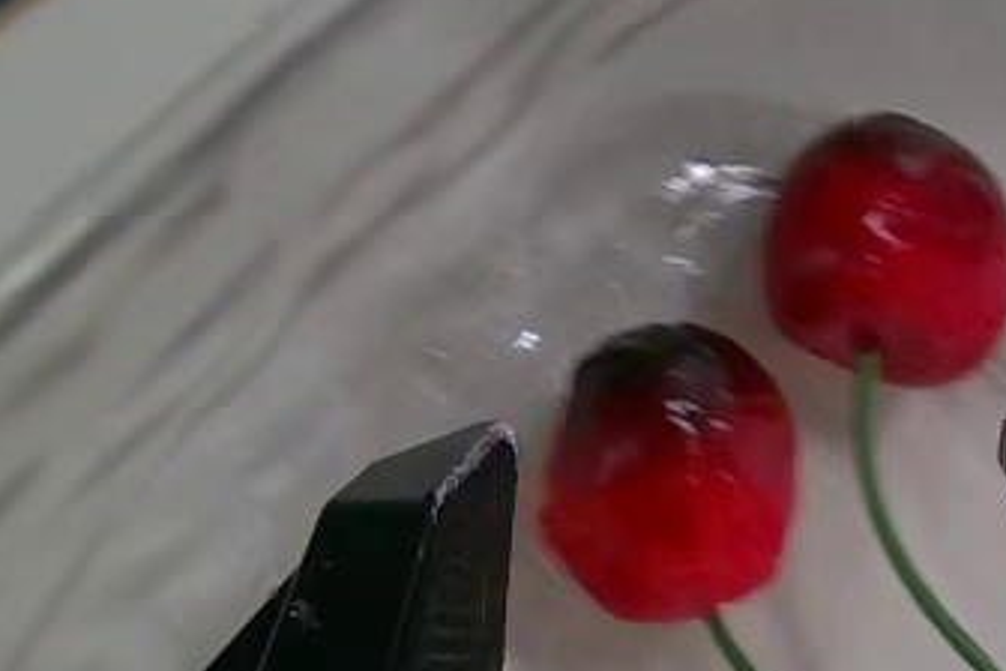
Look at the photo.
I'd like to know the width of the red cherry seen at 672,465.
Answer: 2.5 centimeters
